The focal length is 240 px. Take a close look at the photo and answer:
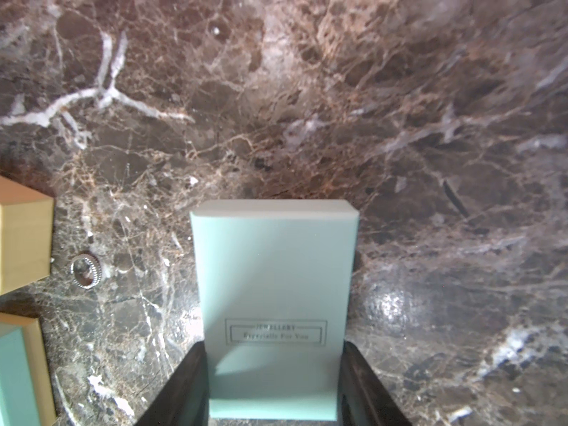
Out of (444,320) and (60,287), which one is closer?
(444,320)

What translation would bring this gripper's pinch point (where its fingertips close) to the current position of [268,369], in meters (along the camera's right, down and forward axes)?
(-0.001, 0.000, -0.008)

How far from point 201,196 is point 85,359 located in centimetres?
13.5

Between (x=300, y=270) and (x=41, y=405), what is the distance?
0.209 metres

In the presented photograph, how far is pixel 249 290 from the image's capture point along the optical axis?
0.257ft

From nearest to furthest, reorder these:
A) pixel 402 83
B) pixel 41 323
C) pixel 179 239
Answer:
pixel 402 83, pixel 179 239, pixel 41 323

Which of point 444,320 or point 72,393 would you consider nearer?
point 444,320

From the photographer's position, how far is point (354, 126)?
0.337 feet

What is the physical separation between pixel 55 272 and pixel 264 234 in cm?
15.4

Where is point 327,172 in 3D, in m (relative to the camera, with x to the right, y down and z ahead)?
(0.019, -0.016, 0.107)

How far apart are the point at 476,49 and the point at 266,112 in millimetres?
81

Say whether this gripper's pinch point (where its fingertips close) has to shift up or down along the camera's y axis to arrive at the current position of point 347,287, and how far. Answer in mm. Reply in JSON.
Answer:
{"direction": "up", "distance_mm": 30}

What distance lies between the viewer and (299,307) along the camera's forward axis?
0.264 feet

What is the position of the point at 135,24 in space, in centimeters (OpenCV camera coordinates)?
(-7.0, -8.2, 10.9)

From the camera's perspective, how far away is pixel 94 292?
0.137m

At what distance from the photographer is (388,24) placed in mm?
95

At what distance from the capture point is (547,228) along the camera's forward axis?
3.88 inches

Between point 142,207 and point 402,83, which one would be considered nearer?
point 402,83

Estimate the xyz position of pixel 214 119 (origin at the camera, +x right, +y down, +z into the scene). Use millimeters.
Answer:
(-33, -40, 111)

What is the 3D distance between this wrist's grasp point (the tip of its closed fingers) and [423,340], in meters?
0.071

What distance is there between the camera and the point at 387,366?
11.7 centimetres

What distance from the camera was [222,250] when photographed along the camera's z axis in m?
0.075

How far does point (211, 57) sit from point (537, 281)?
16.2cm

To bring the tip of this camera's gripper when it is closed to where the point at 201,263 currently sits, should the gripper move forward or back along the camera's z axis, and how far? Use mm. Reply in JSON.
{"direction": "back", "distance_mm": 18}

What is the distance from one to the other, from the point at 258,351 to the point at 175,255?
0.225 feet

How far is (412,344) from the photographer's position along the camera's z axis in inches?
4.46

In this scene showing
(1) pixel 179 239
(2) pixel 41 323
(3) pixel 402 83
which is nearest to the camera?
(3) pixel 402 83
